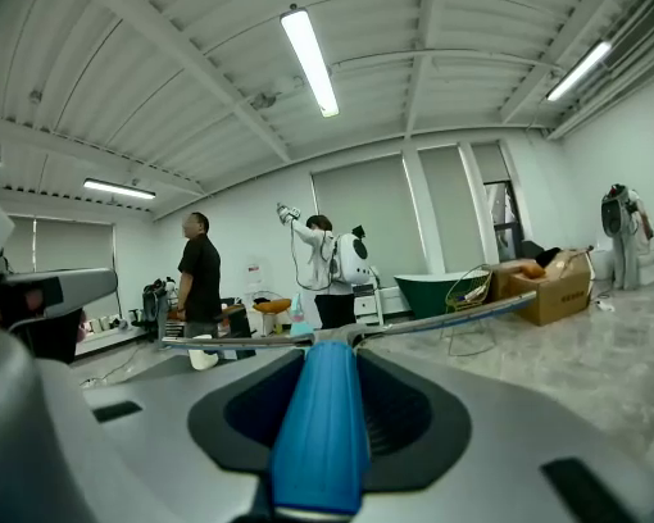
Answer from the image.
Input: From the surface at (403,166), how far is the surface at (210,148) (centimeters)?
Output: 290.6 centimeters or so.
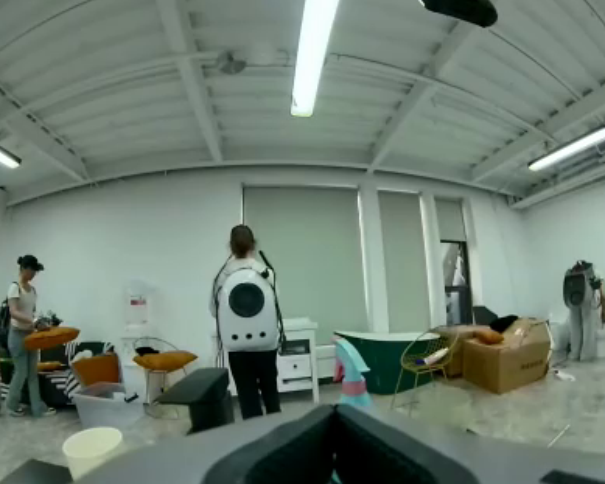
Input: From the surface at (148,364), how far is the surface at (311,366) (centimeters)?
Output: 150.7 centimeters or so.
